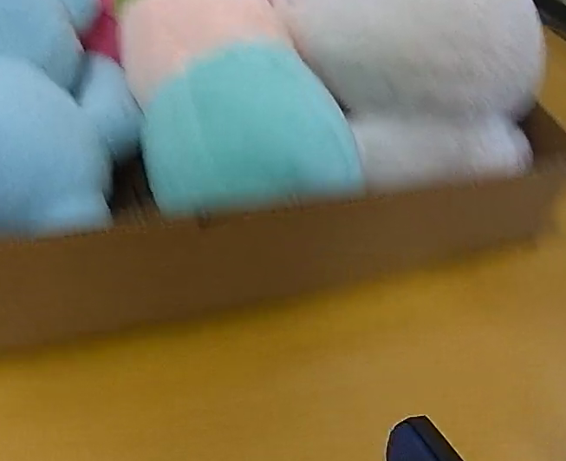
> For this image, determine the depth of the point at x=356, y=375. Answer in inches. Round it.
around 10 inches
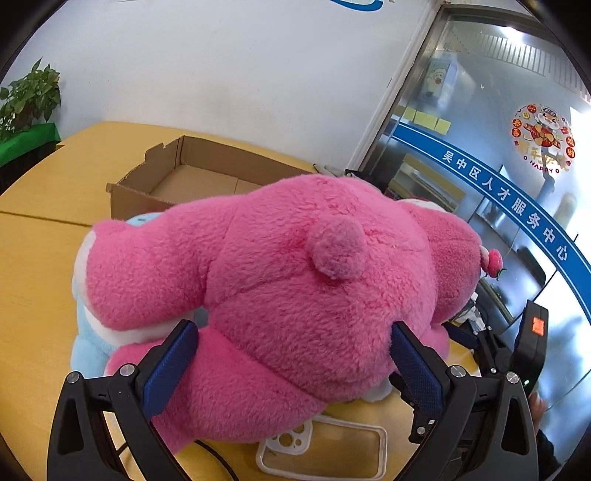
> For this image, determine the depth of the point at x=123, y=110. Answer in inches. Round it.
around 26 inches
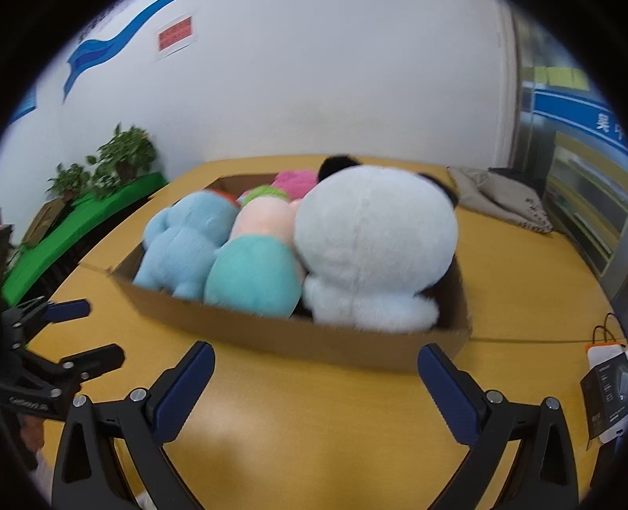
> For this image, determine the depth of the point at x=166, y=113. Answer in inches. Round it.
around 35 inches
